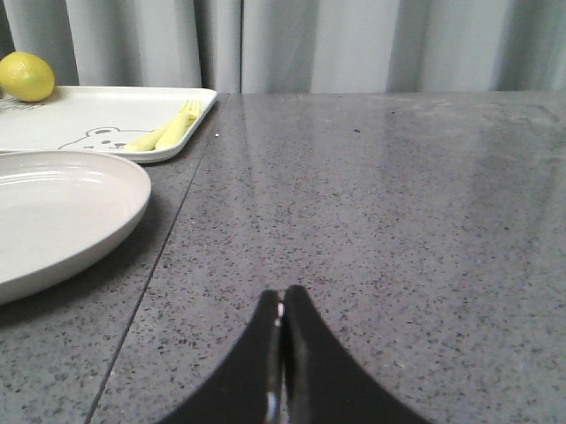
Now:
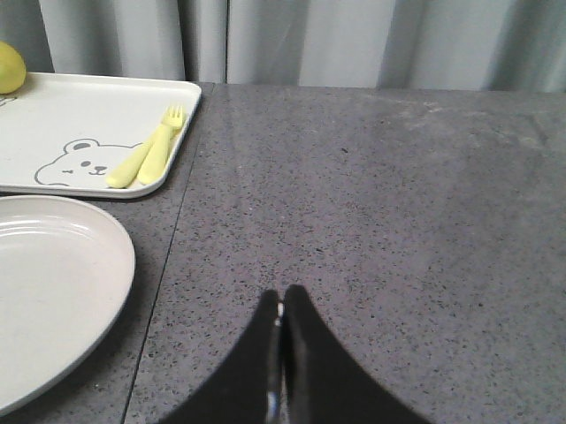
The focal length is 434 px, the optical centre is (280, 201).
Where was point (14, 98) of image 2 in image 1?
[42, 105]
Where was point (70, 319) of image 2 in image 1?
[85, 241]
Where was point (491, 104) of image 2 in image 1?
[500, 100]
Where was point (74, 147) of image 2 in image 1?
[96, 132]
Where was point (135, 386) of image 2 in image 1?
[150, 287]
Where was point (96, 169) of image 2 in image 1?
[116, 145]
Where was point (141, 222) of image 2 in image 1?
[158, 178]
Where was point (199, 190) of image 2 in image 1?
[215, 158]
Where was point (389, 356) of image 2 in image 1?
[414, 264]
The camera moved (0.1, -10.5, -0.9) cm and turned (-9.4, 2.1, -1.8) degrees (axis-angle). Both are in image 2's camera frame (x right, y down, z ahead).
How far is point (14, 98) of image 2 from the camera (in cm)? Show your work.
Same point in image 1: (42, 105)
Lens distortion: small
With the camera's turn undone = (42, 105) rotated by (9.4, -2.1, 1.8) degrees = (12, 15)
Parallax in y = 15 - 98 = -83 px
Pixels from centre = 15 - 201 = -186 px
Depth = (focal length * move down - pixels from centre * move ahead) / parallax = (434 * (-10.5) - (-186) * (-0.9)) / (-83) = (-4557 - 167.4) / (-83) = -4724.4 / (-83) = 56.9 cm
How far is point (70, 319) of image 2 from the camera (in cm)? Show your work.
Same point in image 1: (85, 241)
Lens distortion: small
With the camera's turn undone = (85, 241) rotated by (9.4, -2.1, 1.8) degrees = (66, 163)
Parallax in y = 163 - 319 = -156 px
Pixels from centre = 163 - 201 = -38 px
Depth = (focal length * move down - pixels from centre * move ahead) / parallax = (434 * (-10.5) - (-38) * (-0.9)) / (-156) = (-4557 - 34.2) / (-156) = -4591.2 / (-156) = 29.4 cm
